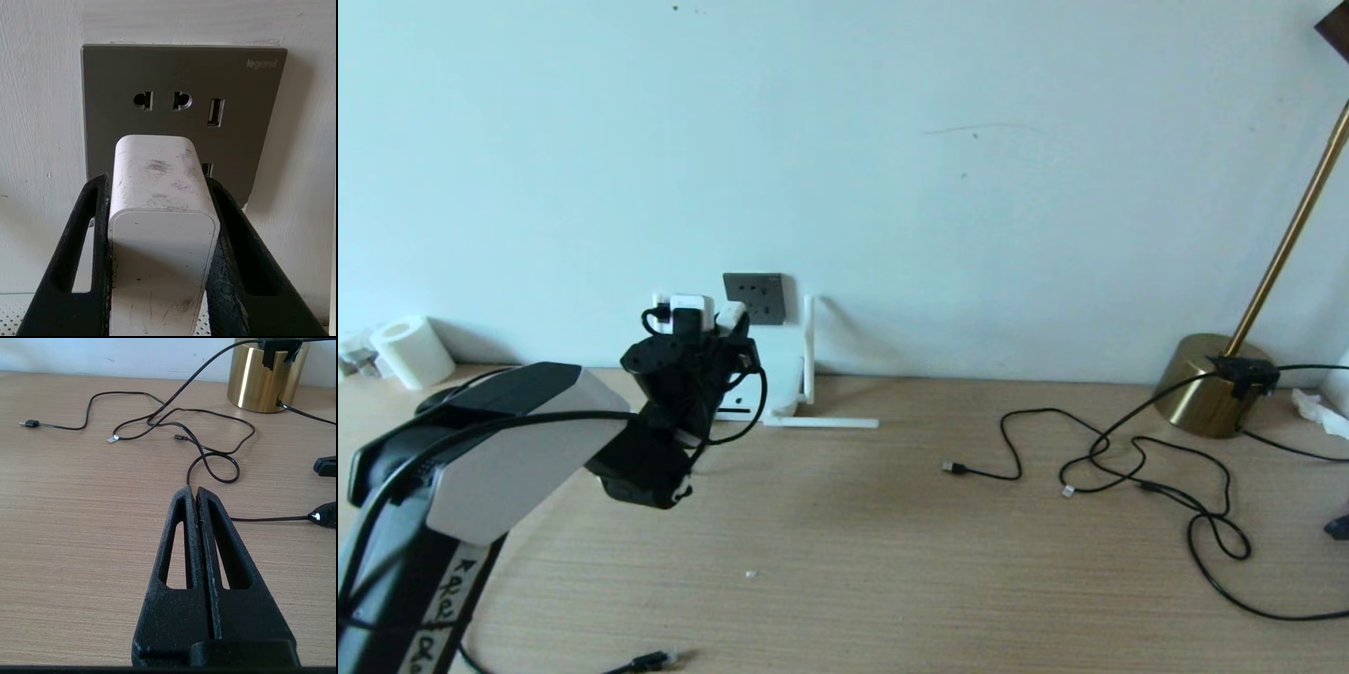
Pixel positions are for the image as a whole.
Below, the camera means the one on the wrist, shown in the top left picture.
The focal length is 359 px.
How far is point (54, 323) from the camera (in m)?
0.072
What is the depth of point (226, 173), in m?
0.184
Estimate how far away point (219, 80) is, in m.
0.158
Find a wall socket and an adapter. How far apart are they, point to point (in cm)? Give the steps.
Wall socket: at (237, 82), depth ≈ 15.9 cm
Adapter: at (162, 240), depth ≈ 9.7 cm
Gap in the image plane ≈ 7.6 cm
Depth gap = 15.9 − 9.7 = 6.2 cm
Straight-line distance = √(gap in the image plane² + depth gap²) = √(7.6² + 6.2²) = 9.8 cm
